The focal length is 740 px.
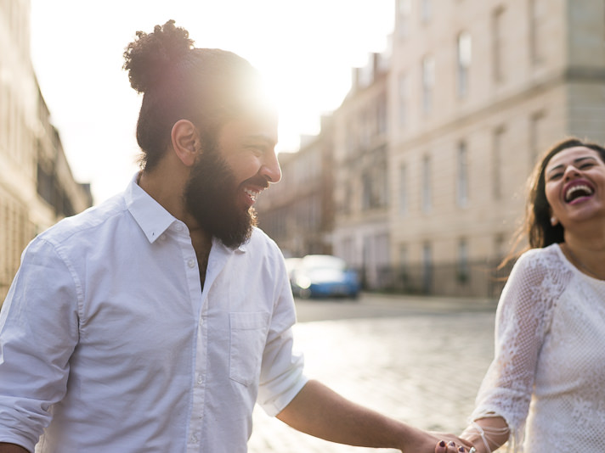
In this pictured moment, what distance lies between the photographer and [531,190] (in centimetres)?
321

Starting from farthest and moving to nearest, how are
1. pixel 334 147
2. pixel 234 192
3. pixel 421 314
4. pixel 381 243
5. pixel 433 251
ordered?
pixel 334 147, pixel 381 243, pixel 433 251, pixel 421 314, pixel 234 192

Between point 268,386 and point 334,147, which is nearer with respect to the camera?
point 268,386

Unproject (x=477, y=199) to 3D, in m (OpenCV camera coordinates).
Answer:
(7.00, -1.07, 29.66)

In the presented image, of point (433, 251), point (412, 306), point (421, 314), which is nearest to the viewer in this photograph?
point (421, 314)

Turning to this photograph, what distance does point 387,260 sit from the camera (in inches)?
1628

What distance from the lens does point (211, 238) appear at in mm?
2233

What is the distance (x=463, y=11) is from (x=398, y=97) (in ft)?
25.2

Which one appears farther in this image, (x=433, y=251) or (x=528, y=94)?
(x=433, y=251)

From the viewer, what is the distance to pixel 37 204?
37.2m

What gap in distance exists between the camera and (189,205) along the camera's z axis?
7.16 ft

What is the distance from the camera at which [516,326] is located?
2.66 metres

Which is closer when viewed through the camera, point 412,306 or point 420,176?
point 412,306

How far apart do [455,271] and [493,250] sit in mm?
2315

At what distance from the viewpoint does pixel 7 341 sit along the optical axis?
186 cm

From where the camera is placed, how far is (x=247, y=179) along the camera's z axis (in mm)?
2223

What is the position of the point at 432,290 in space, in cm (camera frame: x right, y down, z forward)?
(568, 281, 3239)

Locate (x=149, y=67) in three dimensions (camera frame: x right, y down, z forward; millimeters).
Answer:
(-450, -470, 2168)

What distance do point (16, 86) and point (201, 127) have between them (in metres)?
27.6

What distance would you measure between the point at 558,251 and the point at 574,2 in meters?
23.9

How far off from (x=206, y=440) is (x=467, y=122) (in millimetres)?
29969

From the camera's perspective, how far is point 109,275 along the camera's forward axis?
196 cm

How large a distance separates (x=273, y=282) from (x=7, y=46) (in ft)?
82.5
